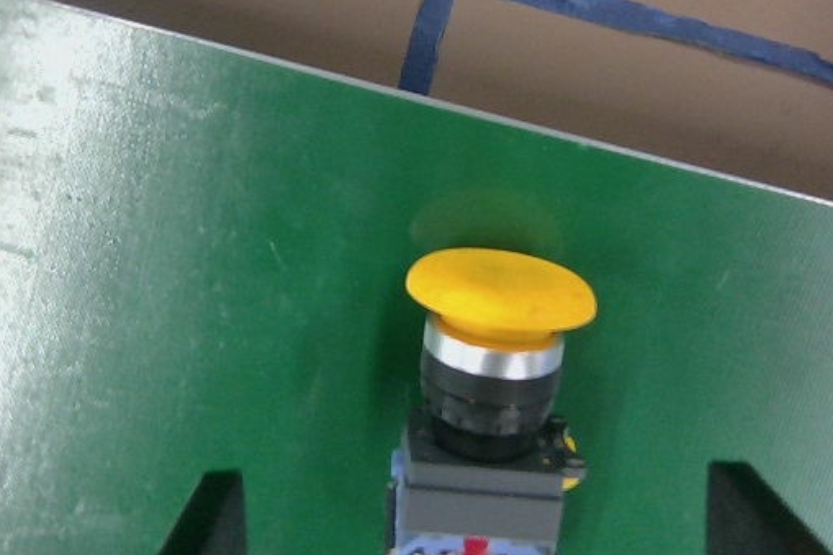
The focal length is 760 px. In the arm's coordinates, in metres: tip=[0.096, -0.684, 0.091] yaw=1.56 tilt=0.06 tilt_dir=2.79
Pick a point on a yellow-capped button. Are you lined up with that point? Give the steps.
Yellow-capped button: pixel (499, 298)
Going straight down, the gripper lands at: (470, 482)
Error right in the picture ≈ 0.007 m
Error up in the picture ≈ 0.040 m
Picture right, in the arm's axes = (cos(yaw), sin(yaw)) = (cos(1.56), sin(1.56)) = (0.011, 1.000)
Picture up, in the arm's axes = (-sin(yaw), cos(yaw)) = (-1.000, 0.011)
Move = error right × picture right + error up × picture up = 0.007 × (0.011, 1.000) + 0.040 × (-1.000, 0.011) = (-0.040, 0.007) m
Target = tip + move = (0.096, -0.684) + (-0.040, 0.007) = (0.056, -0.677) m
Length of the move = √((-0.040)² + 0.007²) = 0.041 m
Lined up (within 0.02 m)? 0.041 ≥ 0.02, so no
